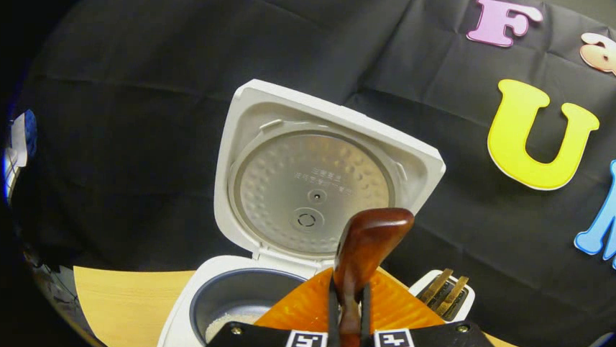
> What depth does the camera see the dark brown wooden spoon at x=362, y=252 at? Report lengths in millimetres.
Roughly 89 mm
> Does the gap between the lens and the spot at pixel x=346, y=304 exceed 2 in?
Yes
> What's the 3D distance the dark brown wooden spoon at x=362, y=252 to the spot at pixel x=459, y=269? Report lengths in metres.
Roughly 0.638 m
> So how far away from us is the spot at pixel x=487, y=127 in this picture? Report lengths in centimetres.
Roughly 48.5 cm
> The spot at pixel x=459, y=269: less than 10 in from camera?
No
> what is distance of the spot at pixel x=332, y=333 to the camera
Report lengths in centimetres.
Roughly 6.9 cm
